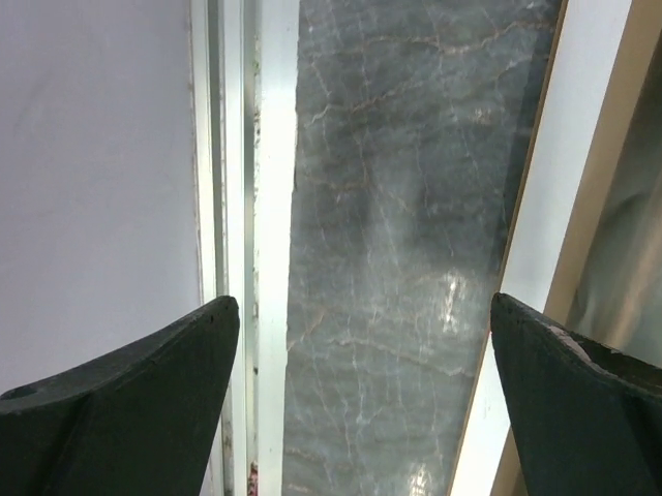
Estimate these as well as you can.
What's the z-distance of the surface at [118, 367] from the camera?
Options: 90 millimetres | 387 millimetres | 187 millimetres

90 millimetres

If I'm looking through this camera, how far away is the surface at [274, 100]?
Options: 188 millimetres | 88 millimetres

188 millimetres

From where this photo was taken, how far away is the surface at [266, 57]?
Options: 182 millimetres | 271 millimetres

182 millimetres

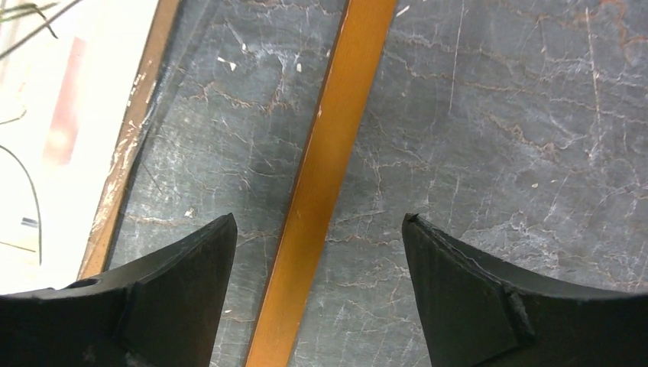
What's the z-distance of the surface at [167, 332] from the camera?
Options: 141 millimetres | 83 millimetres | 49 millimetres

83 millimetres

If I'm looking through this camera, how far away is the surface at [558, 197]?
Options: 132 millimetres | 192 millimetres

192 millimetres

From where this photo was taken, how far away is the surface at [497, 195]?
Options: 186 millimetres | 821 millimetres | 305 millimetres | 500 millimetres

186 millimetres

